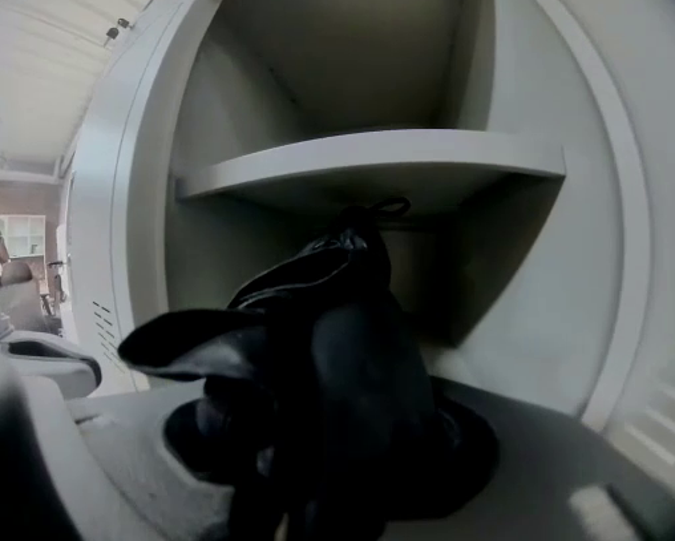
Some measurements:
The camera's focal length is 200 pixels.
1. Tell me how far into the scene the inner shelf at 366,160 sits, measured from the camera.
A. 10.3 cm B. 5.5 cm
A
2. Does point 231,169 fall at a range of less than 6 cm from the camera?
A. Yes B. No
B
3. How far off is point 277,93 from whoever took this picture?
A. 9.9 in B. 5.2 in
A
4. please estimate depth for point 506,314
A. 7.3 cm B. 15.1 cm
B
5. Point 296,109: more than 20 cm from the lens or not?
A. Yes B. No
A
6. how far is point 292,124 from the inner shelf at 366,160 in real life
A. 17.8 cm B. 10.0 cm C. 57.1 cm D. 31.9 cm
D
